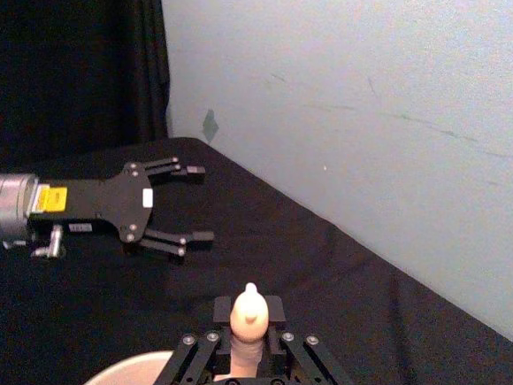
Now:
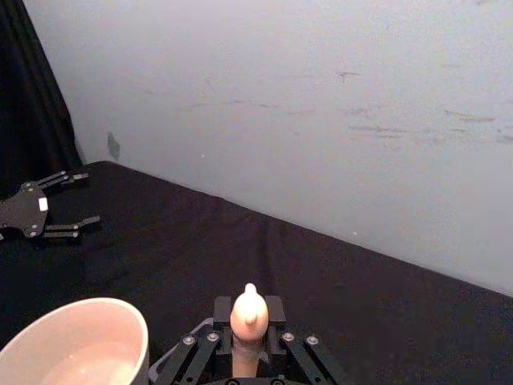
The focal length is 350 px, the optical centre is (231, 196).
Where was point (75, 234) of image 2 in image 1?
[181, 252]
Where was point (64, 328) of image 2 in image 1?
[146, 381]
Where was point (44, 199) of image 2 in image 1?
[150, 191]
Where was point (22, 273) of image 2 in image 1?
[94, 256]
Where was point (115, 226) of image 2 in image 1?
[203, 224]
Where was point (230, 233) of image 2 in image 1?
[348, 278]
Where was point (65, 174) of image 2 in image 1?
[177, 163]
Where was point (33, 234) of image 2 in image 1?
[130, 237]
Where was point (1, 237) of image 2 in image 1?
[89, 228]
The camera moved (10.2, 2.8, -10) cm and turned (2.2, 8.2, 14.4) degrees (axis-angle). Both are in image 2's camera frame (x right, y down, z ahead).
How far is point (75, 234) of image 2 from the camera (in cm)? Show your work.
In image 1: (181, 252)
Lens distortion: small
Corrected for the turn = (181, 252) rotated by (-2.2, -8.2, -14.4) degrees = (146, 285)
Shift in x = 146 − 75 = 71 px
Pixels from centre = 146 − 231 = -85 px
Depth = (focal length × move right − pixels from centre × move ahead) / shift = (350 × 10.2 − (-85) × (-10)) / 71 = (3570 − 850) / 71 = 2720 / 71 = 38.3 cm
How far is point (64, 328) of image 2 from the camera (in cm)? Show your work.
In image 1: (146, 381)
Lens distortion: small
Corrected for the turn = (146, 381) rotated by (-2.2, -8.2, -14.4) degrees = (143, 429)
Shift in y = 429 − 328 = 101 px
Pixels from centre = 429 − 196 = 233 px
Depth = (focal length × move down − pixels from centre × move ahead) / shift = (350 × 2.8 − 233 × (-10)) / 101 = (980 − (-2330)) / 101 = 3310 / 101 = 32.8 cm
